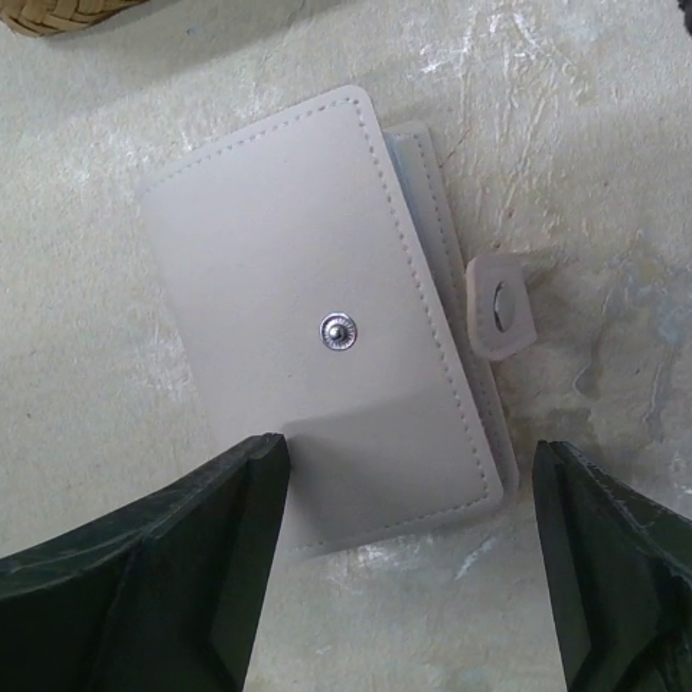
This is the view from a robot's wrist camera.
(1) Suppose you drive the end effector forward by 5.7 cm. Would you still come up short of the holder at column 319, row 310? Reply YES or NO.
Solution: NO
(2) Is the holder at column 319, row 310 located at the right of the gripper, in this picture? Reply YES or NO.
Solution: NO
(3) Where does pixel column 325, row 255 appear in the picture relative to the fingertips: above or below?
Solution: above
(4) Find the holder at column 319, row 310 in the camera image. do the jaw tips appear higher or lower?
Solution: lower
